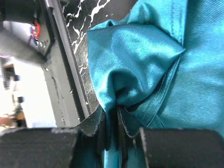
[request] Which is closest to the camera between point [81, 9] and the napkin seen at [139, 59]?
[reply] the napkin seen at [139, 59]
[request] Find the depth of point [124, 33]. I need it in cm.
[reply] approx. 10 cm
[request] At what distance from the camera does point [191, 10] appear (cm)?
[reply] approx. 9 cm
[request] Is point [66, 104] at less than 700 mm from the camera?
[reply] yes
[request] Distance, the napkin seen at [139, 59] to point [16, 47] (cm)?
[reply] approx. 28 cm
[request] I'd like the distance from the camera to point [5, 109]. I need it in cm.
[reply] approx. 80 cm
